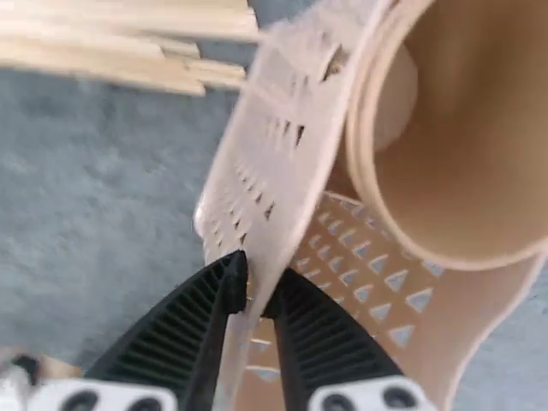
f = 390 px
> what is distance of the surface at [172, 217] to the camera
253 millimeters
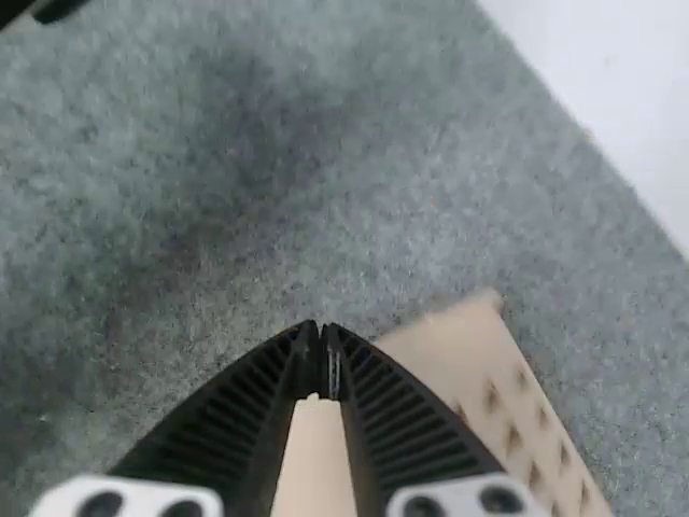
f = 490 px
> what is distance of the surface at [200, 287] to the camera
251 millimeters
